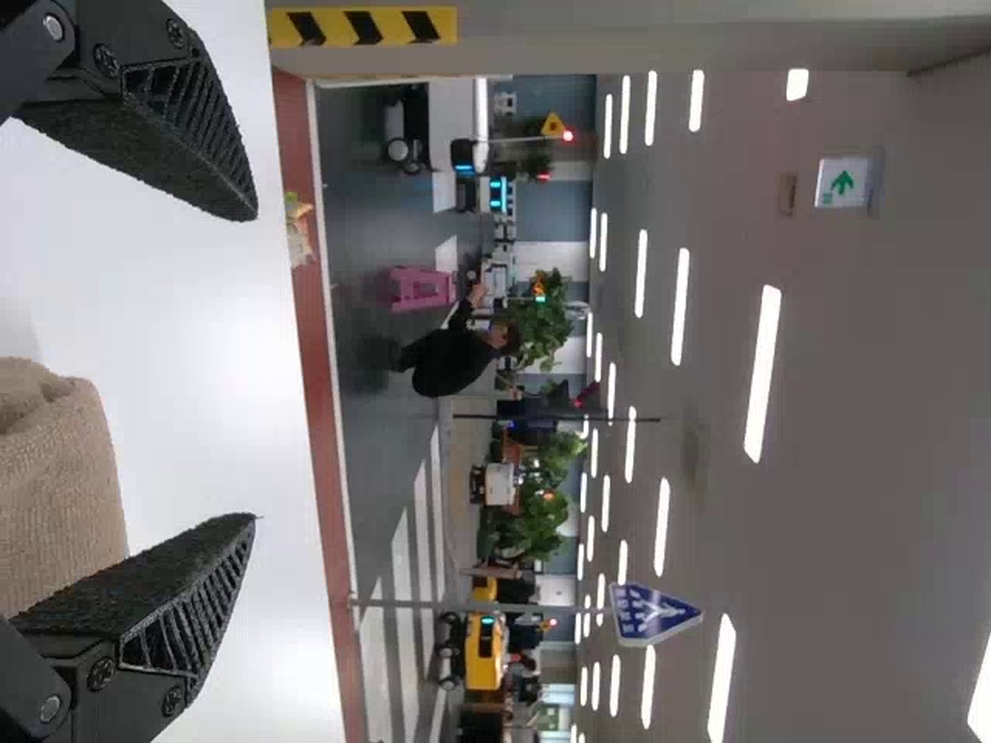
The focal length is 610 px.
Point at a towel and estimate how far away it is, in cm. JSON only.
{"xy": [64, 533], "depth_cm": 23.9}
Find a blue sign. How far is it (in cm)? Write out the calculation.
Position in the image: (648, 615)
Endpoints: (613, 615), (702, 615)
Span in pixels = 702 − 613 = 89 px
Actual span ≈ 48.7 cm
Distance = focal length × actual span ÷ span in pixels = 610 × 48.7 ÷ 89 = 333.8 cm
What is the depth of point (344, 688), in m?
3.545
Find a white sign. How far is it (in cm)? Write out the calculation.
Position in the image: (844, 184)
Endpoints: (818, 182), (872, 182)
Span in pixels = 872 − 818 = 54 px
Actual span ≈ 25.3 cm
Distance = focal length × actual span ÷ span in pixels = 610 × 25.3 ÷ 54 = 285.8 cm
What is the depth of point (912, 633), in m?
2.639
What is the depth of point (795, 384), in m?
3.837
